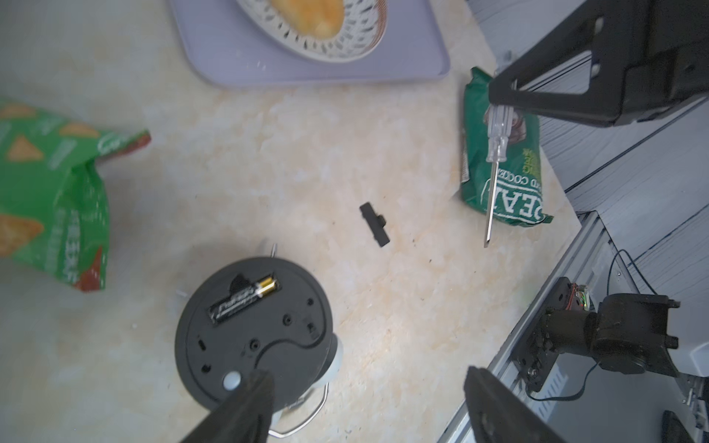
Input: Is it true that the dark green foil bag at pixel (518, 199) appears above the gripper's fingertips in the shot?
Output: Yes.
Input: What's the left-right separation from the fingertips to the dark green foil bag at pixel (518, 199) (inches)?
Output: Roughly 9.5 in right.
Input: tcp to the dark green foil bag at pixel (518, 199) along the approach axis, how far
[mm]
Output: Approx. 303 mm.
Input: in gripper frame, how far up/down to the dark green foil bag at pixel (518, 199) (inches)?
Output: It's 1.6 in down in the gripper's frame.
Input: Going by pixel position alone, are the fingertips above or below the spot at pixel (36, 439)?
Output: The fingertips appear above the spot at pixel (36, 439) in the picture.
